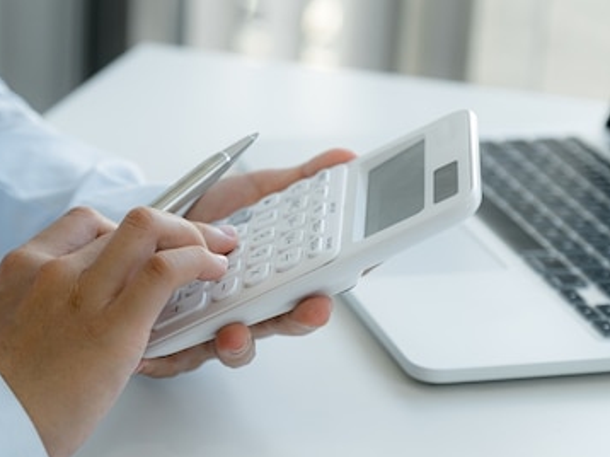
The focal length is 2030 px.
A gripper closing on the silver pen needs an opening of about 1.2cm.
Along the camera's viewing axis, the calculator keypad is 92.8cm out.
